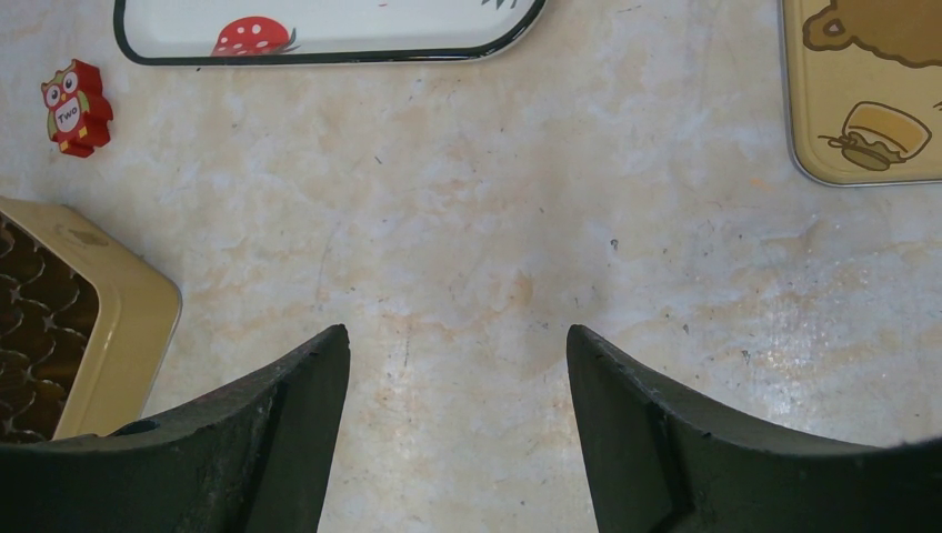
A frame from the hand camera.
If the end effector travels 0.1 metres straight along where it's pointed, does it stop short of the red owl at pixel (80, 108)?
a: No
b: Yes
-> b
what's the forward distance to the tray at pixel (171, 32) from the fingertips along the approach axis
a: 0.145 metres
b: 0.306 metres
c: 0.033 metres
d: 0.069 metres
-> b
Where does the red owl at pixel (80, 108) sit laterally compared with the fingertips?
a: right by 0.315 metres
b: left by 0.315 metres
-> b
